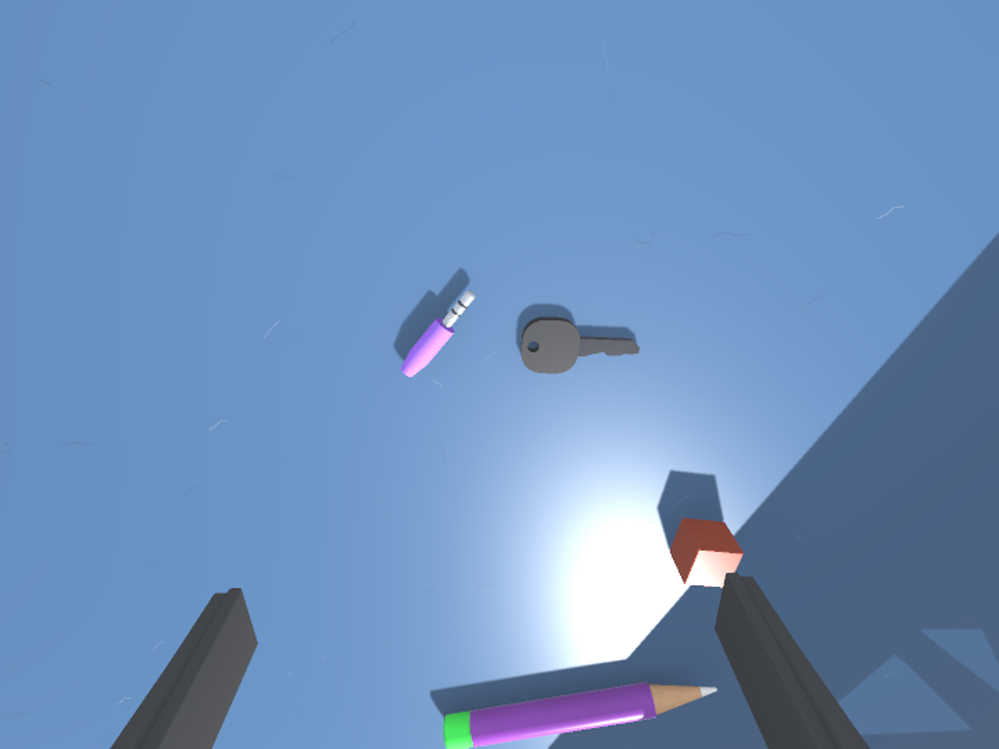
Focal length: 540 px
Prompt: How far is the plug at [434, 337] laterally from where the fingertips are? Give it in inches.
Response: Left 0.7 inches.

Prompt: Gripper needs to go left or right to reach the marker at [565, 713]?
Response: Right.

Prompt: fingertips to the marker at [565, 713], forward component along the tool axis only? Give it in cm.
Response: 9.5 centimeters.

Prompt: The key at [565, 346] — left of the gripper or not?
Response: No.

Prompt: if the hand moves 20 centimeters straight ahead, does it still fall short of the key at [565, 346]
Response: No.

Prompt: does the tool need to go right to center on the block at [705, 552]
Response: Yes.

